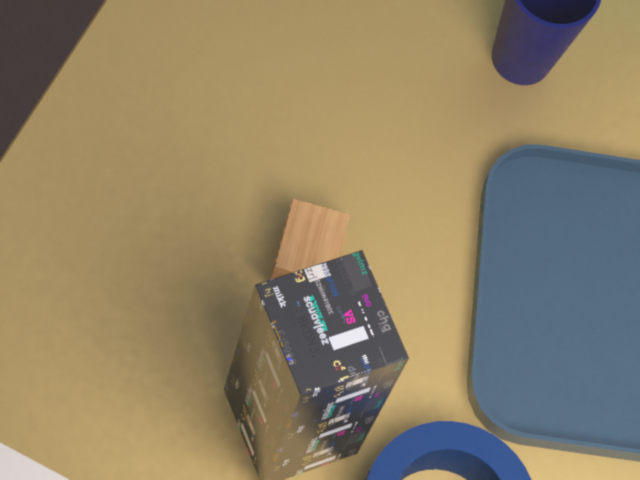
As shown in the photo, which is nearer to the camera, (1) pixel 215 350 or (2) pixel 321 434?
(2) pixel 321 434

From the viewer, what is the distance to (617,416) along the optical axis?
136.0cm

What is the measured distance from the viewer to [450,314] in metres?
1.375

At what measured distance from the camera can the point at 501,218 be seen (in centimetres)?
140.7

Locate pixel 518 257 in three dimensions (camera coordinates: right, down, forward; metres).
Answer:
(0.141, 0.012, 1.396)

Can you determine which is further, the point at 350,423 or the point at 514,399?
the point at 514,399

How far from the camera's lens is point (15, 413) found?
1.304 m

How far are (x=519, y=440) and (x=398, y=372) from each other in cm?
19.9

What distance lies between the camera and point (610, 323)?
1.386m

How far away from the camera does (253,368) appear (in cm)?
122.3

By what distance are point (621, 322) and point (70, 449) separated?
397 millimetres

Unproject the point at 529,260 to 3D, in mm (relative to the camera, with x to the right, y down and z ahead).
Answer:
(149, 15, 1397)

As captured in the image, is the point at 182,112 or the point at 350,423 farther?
the point at 182,112

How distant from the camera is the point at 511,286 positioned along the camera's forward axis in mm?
1387

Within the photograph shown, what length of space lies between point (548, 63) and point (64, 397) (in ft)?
1.387

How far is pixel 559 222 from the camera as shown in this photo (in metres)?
1.412

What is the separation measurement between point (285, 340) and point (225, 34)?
1.200ft
